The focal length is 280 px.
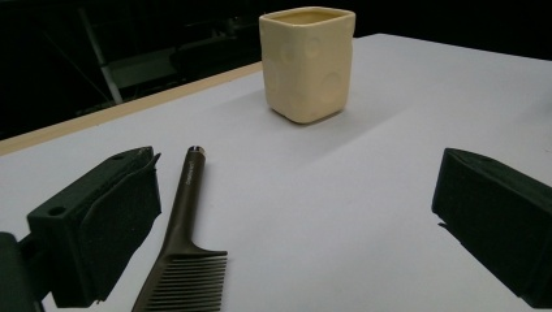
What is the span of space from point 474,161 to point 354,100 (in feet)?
0.997

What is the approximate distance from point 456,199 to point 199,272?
0.506ft

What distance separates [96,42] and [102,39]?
22.2 centimetres

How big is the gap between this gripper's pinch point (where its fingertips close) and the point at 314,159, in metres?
0.165

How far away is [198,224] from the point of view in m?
0.217

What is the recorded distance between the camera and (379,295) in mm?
165

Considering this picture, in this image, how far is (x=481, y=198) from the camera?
7.4 centimetres

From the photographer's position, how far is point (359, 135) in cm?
30.3

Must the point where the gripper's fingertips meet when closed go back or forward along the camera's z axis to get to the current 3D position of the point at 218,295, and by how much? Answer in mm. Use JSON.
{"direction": "forward", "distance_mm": 59}

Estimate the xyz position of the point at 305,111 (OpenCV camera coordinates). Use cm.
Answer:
(3.2, -4.9, 31.0)

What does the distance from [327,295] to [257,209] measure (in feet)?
0.275

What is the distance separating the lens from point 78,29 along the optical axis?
1432mm

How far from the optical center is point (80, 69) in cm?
155.1

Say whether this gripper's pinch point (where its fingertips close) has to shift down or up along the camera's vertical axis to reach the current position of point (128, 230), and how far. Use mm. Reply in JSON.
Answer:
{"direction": "down", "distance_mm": 18}

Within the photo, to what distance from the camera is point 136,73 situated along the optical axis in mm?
1548

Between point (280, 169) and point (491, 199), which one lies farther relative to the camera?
point (280, 169)

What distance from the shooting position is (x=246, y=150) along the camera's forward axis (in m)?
0.293

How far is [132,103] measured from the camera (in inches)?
18.08

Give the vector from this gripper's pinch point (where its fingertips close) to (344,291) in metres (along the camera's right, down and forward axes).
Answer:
(0.031, 0.080, 0.057)

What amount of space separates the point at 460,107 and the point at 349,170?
193mm

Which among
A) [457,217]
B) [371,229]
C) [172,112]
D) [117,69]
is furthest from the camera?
[117,69]

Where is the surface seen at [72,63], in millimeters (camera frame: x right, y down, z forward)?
(-1109, -507, 1523)

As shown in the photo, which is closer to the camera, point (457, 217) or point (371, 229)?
point (457, 217)

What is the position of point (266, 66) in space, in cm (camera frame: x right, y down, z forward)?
(-1.1, -10.2, 32.4)

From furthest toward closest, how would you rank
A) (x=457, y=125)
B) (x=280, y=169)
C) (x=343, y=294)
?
1. (x=457, y=125)
2. (x=280, y=169)
3. (x=343, y=294)

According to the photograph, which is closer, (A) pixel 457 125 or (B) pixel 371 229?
(B) pixel 371 229

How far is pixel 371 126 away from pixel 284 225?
0.168 metres
